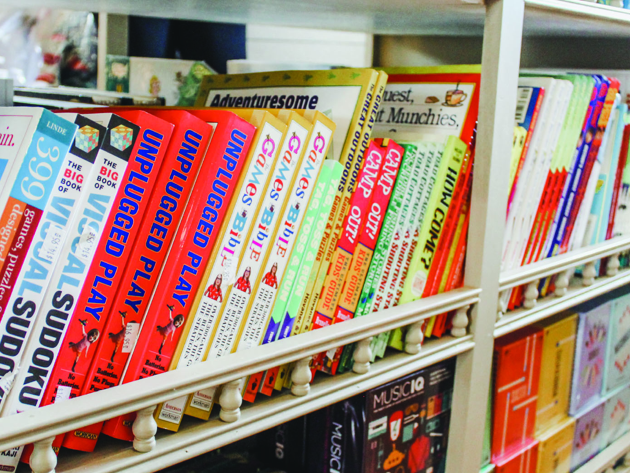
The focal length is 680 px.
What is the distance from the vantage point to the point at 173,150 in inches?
24.2

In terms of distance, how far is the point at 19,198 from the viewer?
524mm

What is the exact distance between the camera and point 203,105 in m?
1.05

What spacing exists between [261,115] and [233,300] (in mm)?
186

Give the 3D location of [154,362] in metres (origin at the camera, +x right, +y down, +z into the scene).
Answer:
(-0.15, 0.12, 0.63)

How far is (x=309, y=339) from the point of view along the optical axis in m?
0.73

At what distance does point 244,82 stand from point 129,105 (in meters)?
0.20

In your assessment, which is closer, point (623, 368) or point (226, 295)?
point (226, 295)

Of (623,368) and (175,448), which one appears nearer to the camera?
(175,448)

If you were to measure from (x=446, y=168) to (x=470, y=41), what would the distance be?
0.77 meters

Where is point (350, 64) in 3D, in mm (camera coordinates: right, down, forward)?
(124, -604, 2378)

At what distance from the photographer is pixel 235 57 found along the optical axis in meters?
1.96

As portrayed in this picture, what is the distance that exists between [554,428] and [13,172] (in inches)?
44.3

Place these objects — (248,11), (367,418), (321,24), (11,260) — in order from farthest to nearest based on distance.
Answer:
(321,24) → (248,11) → (367,418) → (11,260)

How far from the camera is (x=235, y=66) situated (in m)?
1.41

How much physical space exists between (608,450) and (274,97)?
1.09 m

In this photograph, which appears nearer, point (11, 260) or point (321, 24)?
point (11, 260)

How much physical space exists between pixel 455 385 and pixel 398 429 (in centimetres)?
11

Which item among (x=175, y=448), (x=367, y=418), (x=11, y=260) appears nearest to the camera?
(x=11, y=260)

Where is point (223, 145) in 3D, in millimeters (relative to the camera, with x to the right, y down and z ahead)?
(-87, -87, 641)

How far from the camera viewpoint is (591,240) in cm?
128

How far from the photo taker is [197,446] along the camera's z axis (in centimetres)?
65

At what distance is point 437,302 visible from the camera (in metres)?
0.87
